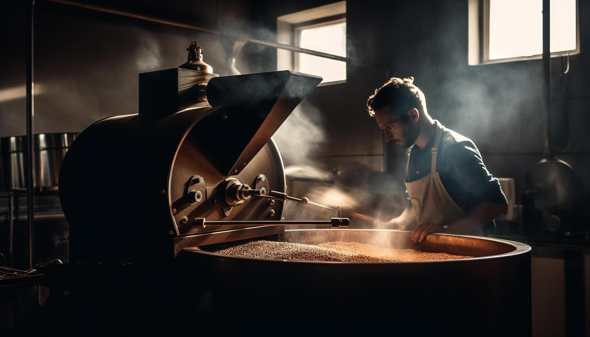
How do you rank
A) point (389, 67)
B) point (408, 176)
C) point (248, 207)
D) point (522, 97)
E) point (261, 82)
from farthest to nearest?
point (389, 67)
point (522, 97)
point (408, 176)
point (248, 207)
point (261, 82)

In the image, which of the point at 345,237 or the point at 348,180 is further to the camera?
the point at 348,180

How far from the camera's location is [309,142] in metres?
5.70

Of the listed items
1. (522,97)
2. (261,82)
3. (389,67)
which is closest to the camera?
(261,82)

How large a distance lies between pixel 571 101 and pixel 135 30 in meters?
4.21

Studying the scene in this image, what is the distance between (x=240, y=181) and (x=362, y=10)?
3.85 metres

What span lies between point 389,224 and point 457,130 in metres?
1.91

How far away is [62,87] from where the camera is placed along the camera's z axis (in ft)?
14.6

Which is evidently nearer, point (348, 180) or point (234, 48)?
point (234, 48)

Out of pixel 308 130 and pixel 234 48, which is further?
pixel 308 130

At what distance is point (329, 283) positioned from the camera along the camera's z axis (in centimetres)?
128

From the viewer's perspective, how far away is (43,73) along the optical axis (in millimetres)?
4297

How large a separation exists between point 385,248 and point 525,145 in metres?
2.49

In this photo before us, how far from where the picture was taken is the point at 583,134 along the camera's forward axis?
12.3ft

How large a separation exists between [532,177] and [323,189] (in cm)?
235

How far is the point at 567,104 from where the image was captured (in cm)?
380

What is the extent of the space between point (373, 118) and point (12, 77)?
3.46m

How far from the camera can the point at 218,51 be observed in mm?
5777

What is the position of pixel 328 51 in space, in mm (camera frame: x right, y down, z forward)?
(405, -1437, 5770)

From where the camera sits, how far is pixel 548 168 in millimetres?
3424

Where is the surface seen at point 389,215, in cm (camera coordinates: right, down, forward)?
(93, 46, 459)

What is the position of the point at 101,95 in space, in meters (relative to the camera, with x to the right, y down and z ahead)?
(-1.94, -0.73, 4.71)

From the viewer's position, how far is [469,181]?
2402 mm
